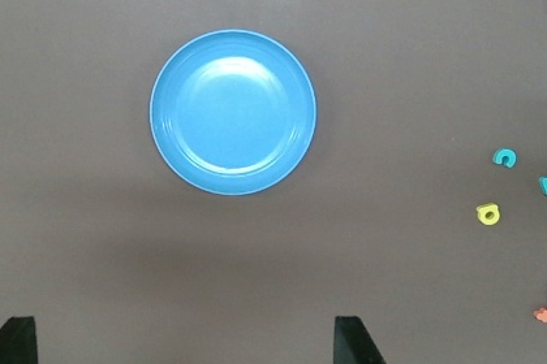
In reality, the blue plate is 7.7 in wide.
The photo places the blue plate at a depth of 24.1 in.
